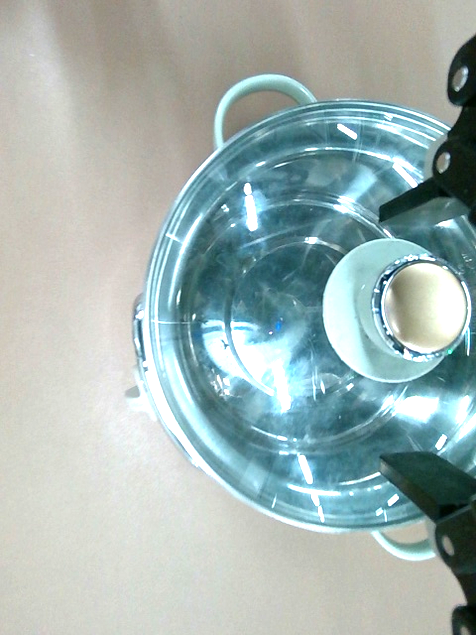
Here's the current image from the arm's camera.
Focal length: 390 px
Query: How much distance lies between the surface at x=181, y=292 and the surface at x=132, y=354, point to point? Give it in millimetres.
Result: 172 millimetres
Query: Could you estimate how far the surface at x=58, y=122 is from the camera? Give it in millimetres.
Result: 330 millimetres
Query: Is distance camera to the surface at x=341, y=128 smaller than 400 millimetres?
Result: Yes
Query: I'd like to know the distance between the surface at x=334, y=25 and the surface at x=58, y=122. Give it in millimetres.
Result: 278 millimetres
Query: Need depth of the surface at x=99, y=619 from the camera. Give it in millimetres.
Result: 315 millimetres
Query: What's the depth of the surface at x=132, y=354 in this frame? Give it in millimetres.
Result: 330 millimetres
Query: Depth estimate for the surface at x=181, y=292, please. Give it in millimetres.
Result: 178 millimetres
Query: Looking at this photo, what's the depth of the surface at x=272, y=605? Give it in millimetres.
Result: 336 millimetres
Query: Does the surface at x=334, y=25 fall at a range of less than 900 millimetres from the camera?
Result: Yes
